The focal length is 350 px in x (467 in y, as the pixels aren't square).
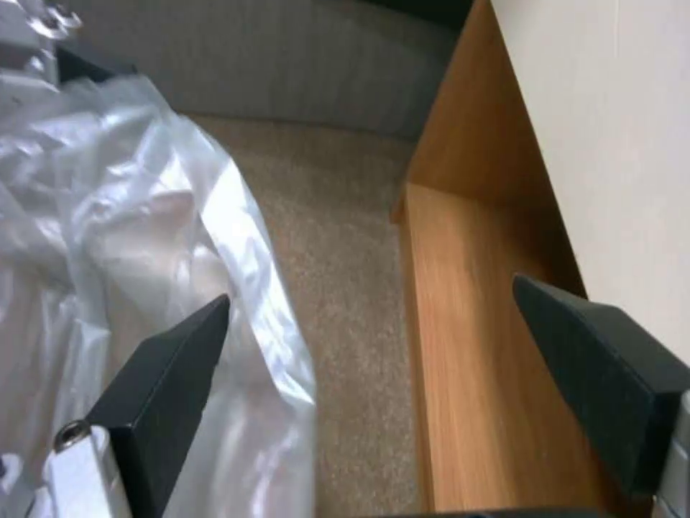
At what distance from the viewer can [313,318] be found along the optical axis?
44.7cm

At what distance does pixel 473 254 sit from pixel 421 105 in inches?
8.68

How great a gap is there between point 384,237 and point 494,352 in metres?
0.20

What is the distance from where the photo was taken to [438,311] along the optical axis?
413 mm

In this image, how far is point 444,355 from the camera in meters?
0.39

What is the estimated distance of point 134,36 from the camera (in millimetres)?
448

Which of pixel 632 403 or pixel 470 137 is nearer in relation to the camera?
pixel 632 403

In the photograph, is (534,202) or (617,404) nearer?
(617,404)

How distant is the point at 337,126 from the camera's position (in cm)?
58.5

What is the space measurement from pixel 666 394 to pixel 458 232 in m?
0.42

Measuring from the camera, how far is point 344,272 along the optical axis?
486 mm

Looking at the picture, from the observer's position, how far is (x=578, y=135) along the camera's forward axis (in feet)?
0.65

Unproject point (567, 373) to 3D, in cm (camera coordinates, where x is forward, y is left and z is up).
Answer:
(9.7, -6.2, -2.3)

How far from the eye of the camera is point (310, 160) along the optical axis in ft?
1.81

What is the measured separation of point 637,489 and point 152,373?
0.11 m

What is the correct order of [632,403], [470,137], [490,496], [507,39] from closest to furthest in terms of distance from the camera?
[632,403] < [507,39] < [490,496] < [470,137]

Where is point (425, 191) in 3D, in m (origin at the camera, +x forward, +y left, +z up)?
(0.492, -0.112, 0.074)

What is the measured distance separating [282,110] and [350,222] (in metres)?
0.17

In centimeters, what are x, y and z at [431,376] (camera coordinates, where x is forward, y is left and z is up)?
(37.5, -9.2, -9.3)

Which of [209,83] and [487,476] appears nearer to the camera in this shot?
[487,476]

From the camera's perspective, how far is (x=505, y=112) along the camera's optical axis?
0.41 m

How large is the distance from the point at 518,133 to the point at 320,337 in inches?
12.19

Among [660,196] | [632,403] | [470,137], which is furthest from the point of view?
[470,137]
